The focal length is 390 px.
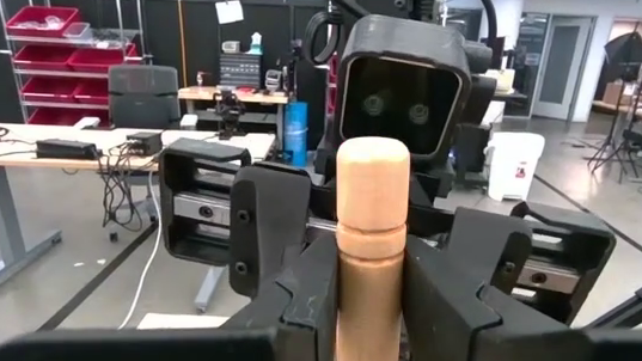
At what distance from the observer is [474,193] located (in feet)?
12.640

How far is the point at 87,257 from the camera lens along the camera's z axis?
8.043 ft

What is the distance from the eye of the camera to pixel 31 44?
4.144 metres

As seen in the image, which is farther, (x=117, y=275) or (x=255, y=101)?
(x=255, y=101)

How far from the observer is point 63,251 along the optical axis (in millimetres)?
2501

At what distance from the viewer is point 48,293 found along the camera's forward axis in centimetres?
209.7

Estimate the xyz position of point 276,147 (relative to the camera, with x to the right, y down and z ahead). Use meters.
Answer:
(-0.261, -0.195, 2.332)

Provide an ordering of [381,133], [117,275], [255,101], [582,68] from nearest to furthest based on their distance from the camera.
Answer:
[381,133] → [117,275] → [255,101] → [582,68]

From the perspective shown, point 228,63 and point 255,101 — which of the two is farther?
point 228,63

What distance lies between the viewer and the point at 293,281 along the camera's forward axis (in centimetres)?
7.6

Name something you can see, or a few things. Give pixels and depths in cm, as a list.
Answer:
- wooden-handled hand fork (374, 220): 8.6 cm

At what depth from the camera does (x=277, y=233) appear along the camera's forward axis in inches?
5.82

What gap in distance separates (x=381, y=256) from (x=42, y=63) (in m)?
5.124

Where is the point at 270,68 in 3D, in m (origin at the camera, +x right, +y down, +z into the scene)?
(-0.569, -1.277, 4.476)

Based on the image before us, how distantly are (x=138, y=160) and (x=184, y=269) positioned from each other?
0.844 meters

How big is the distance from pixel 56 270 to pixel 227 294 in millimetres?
1056

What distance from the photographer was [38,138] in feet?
6.599

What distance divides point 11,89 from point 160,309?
12.252 ft
